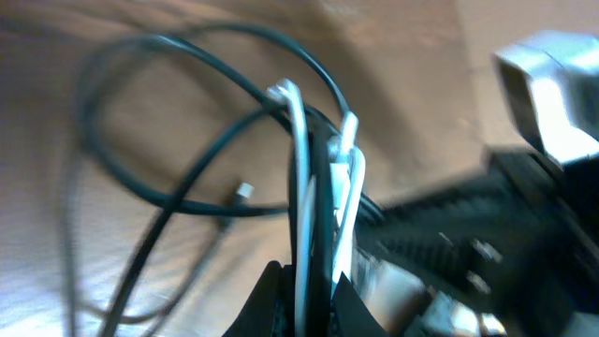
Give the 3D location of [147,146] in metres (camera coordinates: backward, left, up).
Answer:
(-0.218, 0.111, 0.016)

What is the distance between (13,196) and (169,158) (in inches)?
3.53

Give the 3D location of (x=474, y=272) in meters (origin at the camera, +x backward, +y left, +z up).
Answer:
(-0.152, -0.087, -0.052)

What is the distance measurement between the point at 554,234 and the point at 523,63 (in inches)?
2.91

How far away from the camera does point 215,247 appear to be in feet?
0.810

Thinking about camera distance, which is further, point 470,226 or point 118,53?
point 118,53

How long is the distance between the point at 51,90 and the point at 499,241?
26.1 cm

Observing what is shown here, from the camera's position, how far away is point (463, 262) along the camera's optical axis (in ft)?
0.513

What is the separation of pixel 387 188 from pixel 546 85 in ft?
1.059

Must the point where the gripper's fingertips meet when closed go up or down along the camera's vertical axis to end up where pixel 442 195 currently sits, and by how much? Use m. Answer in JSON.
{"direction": "up", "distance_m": 0.020}

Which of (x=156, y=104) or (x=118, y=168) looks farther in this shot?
(x=156, y=104)

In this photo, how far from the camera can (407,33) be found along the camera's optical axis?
0.536m

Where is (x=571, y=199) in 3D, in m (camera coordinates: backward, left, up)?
(-0.137, -0.123, -0.014)

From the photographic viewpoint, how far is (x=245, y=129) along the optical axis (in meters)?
0.279

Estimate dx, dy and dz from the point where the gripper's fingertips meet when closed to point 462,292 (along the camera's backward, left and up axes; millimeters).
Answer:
(-60, -84, -30)

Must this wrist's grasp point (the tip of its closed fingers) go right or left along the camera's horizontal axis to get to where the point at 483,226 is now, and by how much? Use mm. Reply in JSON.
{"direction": "right", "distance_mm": 85}

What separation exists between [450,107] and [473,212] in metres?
0.567

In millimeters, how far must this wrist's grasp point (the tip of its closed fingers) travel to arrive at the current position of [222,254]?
172

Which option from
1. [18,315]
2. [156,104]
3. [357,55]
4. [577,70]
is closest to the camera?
[577,70]

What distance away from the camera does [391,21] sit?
0.499 metres

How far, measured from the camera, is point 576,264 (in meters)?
0.124

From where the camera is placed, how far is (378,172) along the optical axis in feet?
1.385

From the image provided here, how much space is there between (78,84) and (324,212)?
198mm

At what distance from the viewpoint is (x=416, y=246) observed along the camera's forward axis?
0.166m

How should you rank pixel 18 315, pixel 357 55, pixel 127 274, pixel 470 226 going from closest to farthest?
1. pixel 470 226
2. pixel 18 315
3. pixel 127 274
4. pixel 357 55

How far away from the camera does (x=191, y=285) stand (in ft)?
0.754

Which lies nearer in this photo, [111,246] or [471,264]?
[471,264]
